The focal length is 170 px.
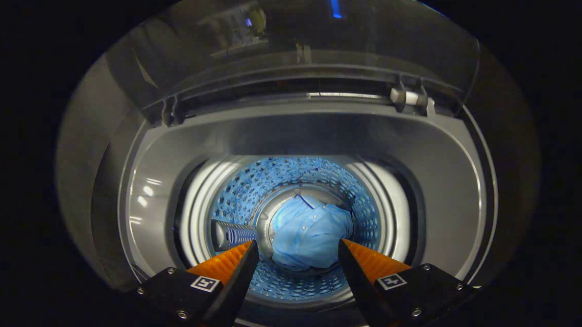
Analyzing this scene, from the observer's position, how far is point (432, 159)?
112 millimetres

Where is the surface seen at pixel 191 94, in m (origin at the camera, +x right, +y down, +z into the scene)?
(-0.098, -0.079, 0.130)

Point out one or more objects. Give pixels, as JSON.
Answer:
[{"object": "small ribbed fitting", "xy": [236, 235]}]

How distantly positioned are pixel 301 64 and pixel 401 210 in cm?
18.7

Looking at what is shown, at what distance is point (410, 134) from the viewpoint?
0.110 metres

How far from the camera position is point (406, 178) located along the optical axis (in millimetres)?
145

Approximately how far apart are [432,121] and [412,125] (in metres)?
0.021

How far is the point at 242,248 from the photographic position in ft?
0.415

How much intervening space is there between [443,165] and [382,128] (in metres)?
0.074

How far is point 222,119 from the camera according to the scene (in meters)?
0.127

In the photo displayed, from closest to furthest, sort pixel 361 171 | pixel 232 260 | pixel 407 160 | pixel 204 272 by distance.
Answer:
pixel 204 272
pixel 232 260
pixel 407 160
pixel 361 171

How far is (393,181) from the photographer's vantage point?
0.511 ft

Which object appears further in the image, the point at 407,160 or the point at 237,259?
the point at 407,160

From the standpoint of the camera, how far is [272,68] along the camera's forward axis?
0.110 metres

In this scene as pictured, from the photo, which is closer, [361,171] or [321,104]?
[321,104]

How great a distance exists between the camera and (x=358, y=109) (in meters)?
0.108

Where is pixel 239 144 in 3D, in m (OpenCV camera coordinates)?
(-0.046, -0.020, 0.145)

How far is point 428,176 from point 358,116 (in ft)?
0.323
